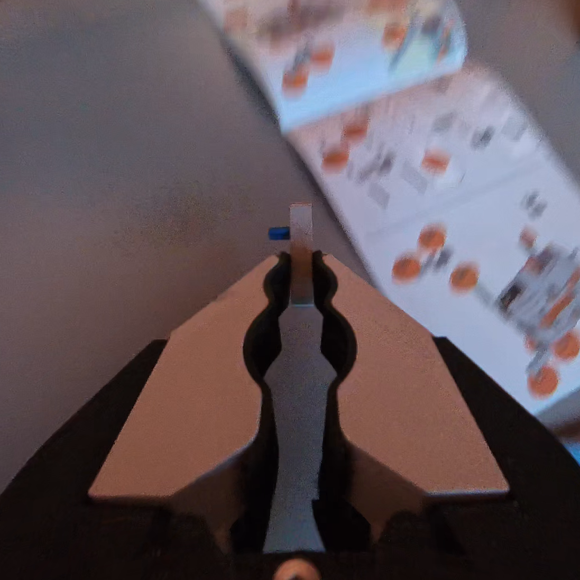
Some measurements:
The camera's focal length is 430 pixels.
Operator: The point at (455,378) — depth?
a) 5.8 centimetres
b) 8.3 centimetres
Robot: b
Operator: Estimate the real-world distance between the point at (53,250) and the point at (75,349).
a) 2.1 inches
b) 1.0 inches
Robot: a
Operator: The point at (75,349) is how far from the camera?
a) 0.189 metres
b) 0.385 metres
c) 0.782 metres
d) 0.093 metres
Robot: a
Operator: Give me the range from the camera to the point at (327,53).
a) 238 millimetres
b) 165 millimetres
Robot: a
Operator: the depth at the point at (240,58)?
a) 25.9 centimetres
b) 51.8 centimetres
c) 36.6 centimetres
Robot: a
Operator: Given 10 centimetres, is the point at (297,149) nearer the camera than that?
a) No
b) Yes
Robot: a
